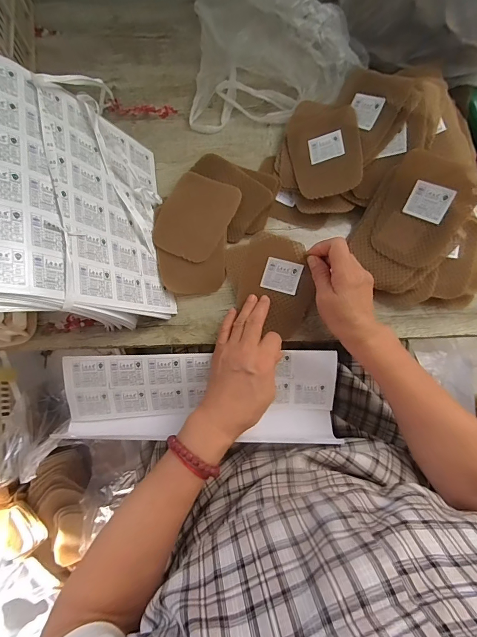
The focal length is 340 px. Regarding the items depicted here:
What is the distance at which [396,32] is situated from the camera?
1.540ft

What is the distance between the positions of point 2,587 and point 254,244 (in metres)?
0.740

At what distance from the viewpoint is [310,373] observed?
0.422m

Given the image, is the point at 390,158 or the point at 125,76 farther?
the point at 125,76

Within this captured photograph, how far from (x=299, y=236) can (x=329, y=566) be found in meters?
0.384

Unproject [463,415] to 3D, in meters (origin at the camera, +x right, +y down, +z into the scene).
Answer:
(0.234, 0.100, 0.360)

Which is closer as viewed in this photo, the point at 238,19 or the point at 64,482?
the point at 238,19

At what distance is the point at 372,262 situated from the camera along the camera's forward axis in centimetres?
45.1

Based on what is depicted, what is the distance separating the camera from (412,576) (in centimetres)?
20.7

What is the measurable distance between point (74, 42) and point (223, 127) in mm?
308

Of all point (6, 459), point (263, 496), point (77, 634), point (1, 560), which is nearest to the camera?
point (77, 634)

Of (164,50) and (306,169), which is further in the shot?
(164,50)

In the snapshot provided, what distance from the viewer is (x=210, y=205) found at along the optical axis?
0.459 m

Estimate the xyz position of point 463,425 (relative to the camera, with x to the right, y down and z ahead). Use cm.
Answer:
(23.2, 11.0, 35.6)

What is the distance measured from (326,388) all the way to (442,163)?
303 millimetres

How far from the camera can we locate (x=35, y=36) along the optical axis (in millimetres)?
550

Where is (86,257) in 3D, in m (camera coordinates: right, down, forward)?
(-0.159, -0.064, 0.344)

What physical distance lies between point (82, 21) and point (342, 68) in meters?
0.457

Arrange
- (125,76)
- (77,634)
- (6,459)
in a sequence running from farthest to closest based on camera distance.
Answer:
1. (6,459)
2. (125,76)
3. (77,634)

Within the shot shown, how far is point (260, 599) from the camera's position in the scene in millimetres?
211

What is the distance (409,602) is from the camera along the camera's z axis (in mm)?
193

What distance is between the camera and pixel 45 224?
0.315 meters

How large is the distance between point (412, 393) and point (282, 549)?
222mm
